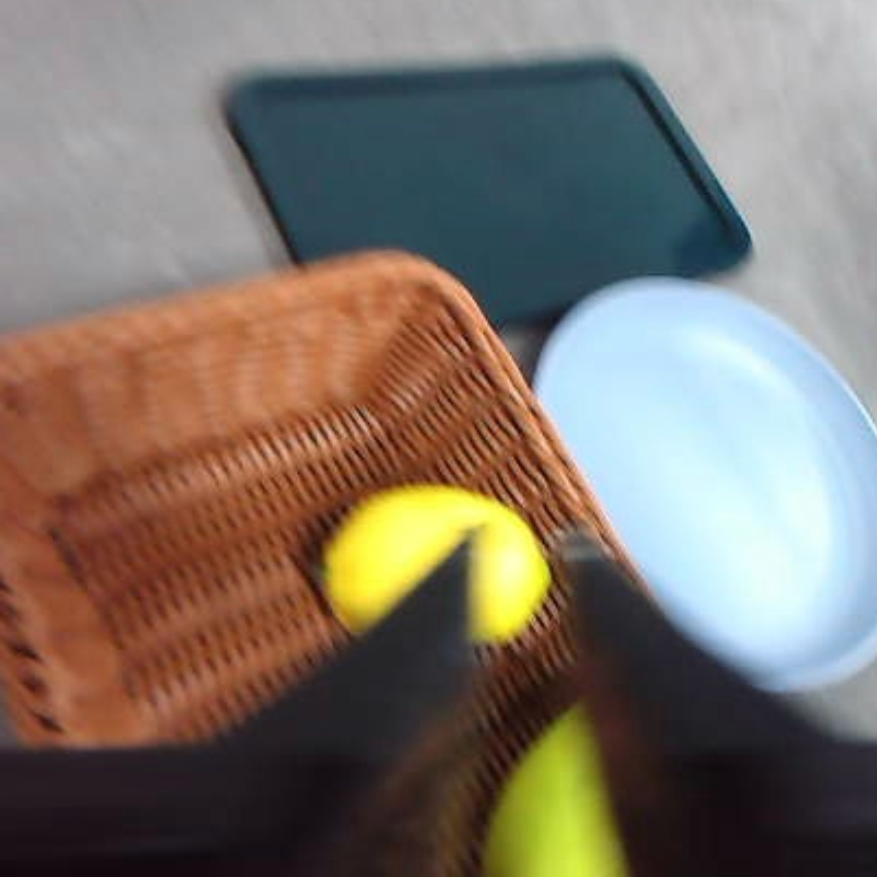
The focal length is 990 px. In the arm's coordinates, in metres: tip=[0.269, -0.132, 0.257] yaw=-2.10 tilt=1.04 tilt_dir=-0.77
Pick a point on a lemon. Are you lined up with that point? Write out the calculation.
Lemon: pixel (399, 536)
Going straight down, the gripper lands at: (235, 870)
Gap right in the picture ~ 0.027 m
Gap up in the picture ~ 0.090 m
Picture right, in the arm's axes = (cos(yaw), sin(yaw)) = (cos(-2.10), sin(-2.10)) = (-0.505, -0.863)
Picture up, in the arm's axes = (-sin(yaw), cos(yaw)) = (0.863, -0.505)
Move = gap right * picture right + gap up * picture up = 0.027 * (-0.505, -0.863) + 0.090 * (0.863, -0.505) = (0.064, -0.069) m
Target = tip + move = (0.269, -0.132) + (0.064, -0.069) = (0.333, -0.201) m
Length of the move = sqrt(0.064**2 + (-0.069)**2) = 0.094 m
Lined up (within 0.02 m)? 0.094 >= 0.02, so no
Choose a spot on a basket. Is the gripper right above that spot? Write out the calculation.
Basket: pixel (141, 473)
Going straight down, the gripper lands at: (235, 870)
Gap right in the picture ~ -0.057 m
Gap up in the picture ~ 0.123 m
Picture right, in the arm's axes = (cos(yaw), sin(yaw)) = (cos(-2.10), sin(-2.10)) = (-0.505, -0.863)
Picture up, in the arm's axes = (-sin(yaw), cos(yaw)) = (0.863, -0.505)
Move = gap right * picture right + gap up * picture up = -0.057 * (-0.505, -0.863) + 0.123 * (0.863, -0.505) = (0.135, -0.013) m
Target = tip + move = (0.269, -0.132) + (0.135, -0.013) = (0.404, -0.145) m
Length of the move = sqrt(0.135**2 + (-0.013)**2) = 0.136 m
Lined up (within 0.02 m)? 0.136 >= 0.02, so no
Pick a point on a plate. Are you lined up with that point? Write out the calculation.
Plate: pixel (738, 466)
Going straight down, the gripper lands at: (235, 870)
Gap right in the picture ~ 0.212 m
Gap up in the picture ~ 0.190 m
Picture right, in the arm's axes = (cos(yaw), sin(yaw)) = (cos(-2.10), sin(-2.10)) = (-0.505, -0.863)
Picture up, in the arm's axes = (-sin(yaw), cos(yaw)) = (0.863, -0.505)
Move = gap right * picture right + gap up * picture up = 0.212 * (-0.505, -0.863) + 0.190 * (0.863, -0.505) = (0.057, -0.279) m
Target = tip + move = (0.269, -0.132) + (0.057, -0.279) = (0.326, -0.411) m
Length of the move = sqrt(0.057**2 + (-0.279)**2) = 0.285 m
Lined up (within 0.02 m)? 0.285 >= 0.02, so no
